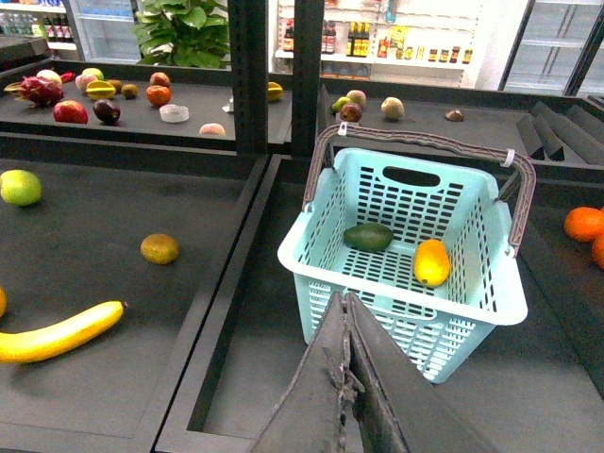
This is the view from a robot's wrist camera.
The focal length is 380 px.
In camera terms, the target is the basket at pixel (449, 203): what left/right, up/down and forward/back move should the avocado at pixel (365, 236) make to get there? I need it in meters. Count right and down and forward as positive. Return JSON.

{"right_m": 0.158, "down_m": -0.064, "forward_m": -0.022}

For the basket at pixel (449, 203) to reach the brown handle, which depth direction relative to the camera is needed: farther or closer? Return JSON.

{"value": "closer"}

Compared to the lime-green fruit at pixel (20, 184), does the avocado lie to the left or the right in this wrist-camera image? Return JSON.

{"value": "right"}

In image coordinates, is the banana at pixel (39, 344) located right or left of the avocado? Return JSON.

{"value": "left"}

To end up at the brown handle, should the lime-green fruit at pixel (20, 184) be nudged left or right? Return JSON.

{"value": "right"}

